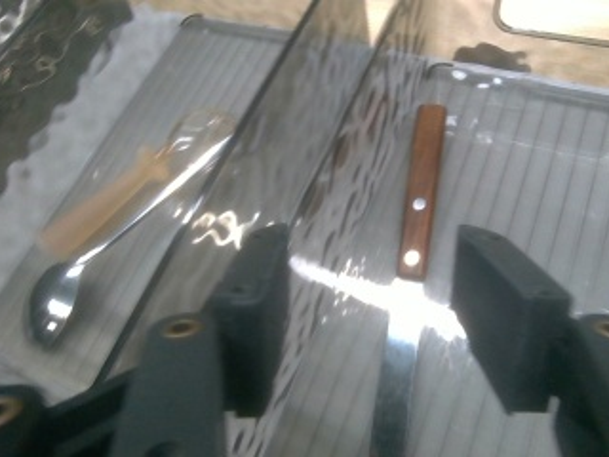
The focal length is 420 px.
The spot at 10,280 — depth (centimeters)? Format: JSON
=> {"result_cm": 26}
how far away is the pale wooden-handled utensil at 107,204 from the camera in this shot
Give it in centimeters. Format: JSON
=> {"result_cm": 24}
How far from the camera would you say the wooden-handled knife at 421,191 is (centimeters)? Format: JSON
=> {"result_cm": 20}
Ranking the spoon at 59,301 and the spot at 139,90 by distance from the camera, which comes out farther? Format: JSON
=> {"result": "spot at 139,90"}
